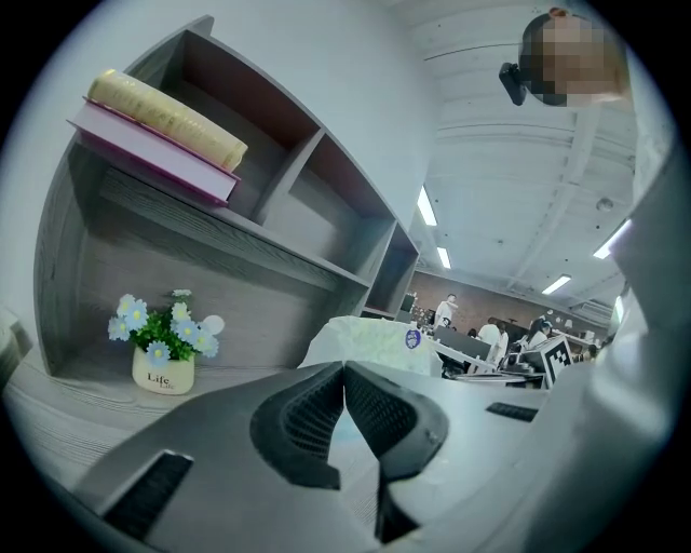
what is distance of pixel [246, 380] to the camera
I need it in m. ~0.324 m
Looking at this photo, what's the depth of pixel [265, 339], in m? ~0.397 m
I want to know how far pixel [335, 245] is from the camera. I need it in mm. ~494 mm
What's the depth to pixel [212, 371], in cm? ~28.8 cm
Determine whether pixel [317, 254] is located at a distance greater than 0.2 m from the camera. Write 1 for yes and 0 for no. 1
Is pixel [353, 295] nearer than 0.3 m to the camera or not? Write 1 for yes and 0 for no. 0
